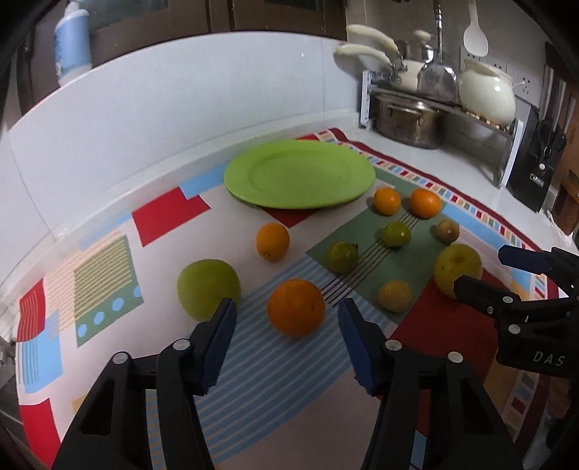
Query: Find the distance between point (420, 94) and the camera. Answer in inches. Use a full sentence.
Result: In camera coordinates, point (420, 94) has a depth of 13.6 inches.
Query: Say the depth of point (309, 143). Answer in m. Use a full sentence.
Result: The distance between the lens and point (309, 143) is 0.379 meters.
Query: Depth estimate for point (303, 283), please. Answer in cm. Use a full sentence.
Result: Looking through the camera, point (303, 283) is about 14.9 centimeters away.
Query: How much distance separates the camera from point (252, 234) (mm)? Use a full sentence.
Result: The depth of point (252, 234) is 240 millimeters.
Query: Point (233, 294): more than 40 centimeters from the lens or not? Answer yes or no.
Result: no
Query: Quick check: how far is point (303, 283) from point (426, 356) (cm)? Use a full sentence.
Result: The distance from point (303, 283) to point (426, 356) is 9.5 centimeters.
